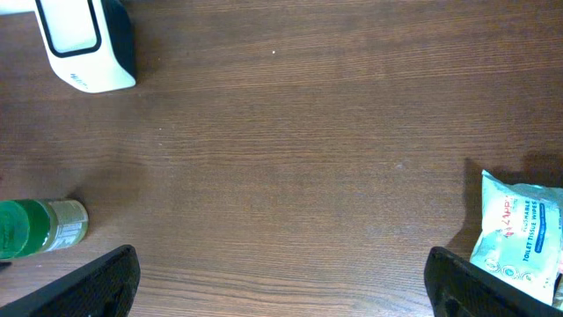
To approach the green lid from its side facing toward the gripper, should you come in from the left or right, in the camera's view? Right
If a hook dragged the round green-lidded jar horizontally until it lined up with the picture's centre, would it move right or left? Right
